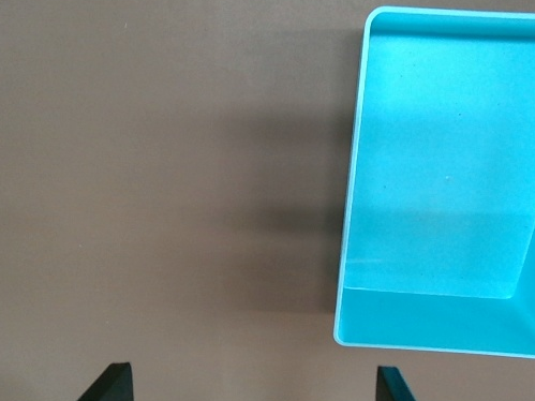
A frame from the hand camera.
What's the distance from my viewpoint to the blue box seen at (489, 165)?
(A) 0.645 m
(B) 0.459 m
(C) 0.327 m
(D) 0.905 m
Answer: B
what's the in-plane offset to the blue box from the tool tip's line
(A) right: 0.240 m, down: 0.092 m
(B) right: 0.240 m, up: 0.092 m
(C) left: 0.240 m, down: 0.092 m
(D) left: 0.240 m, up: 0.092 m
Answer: B
